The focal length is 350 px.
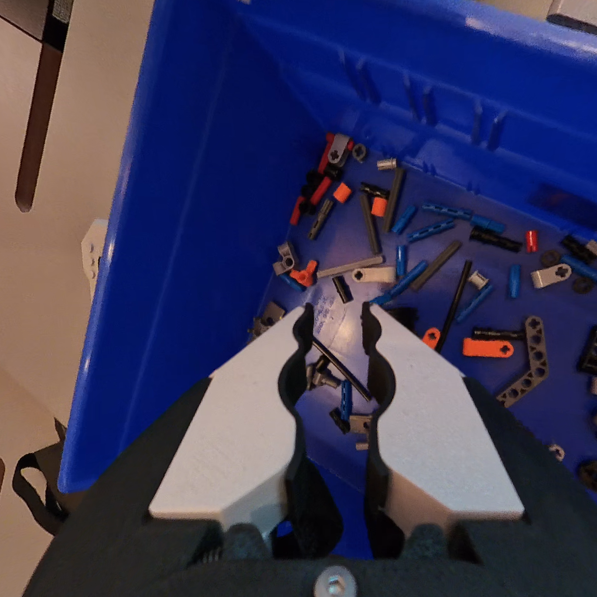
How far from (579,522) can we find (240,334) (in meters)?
0.193

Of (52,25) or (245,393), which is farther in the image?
(52,25)

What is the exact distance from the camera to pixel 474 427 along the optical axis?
7.2cm

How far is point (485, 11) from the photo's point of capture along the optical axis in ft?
0.265

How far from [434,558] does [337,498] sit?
0.560 ft

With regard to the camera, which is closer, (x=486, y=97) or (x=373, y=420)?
(x=373, y=420)

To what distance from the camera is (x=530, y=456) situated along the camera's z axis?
0.208 feet

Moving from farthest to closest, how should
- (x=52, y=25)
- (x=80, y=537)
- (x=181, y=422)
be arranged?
(x=52, y=25), (x=181, y=422), (x=80, y=537)

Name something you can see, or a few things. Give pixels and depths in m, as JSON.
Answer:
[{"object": "black axle", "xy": [339, 367], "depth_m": 0.203}, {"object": "blue bin", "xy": [201, 243], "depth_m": 0.166}]

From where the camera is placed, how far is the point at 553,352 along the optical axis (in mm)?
158

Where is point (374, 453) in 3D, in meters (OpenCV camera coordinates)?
(0.016, 0.033, 0.068)

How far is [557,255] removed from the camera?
153 millimetres

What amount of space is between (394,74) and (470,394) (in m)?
0.100

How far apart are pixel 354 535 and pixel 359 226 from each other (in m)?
0.172

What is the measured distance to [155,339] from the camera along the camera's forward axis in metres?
0.169

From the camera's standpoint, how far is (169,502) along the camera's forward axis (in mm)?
63

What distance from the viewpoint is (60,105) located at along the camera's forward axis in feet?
0.945

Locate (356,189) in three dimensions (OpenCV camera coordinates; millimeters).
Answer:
(33, -57, 198)
